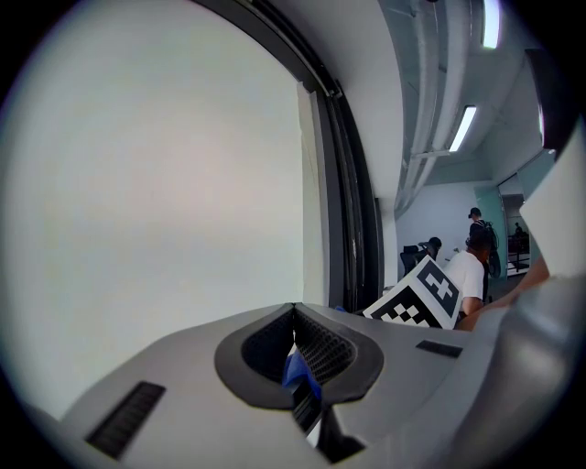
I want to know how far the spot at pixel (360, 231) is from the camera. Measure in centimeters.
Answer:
29.6 cm.
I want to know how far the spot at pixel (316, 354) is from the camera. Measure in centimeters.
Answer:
7.5 cm.
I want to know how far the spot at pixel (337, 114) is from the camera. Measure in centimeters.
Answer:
33.3 cm.
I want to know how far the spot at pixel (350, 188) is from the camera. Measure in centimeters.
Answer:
30.4 cm.
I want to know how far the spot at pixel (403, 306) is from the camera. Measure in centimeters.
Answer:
9.7 cm.
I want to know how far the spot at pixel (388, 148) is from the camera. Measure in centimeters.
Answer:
75.5 cm.
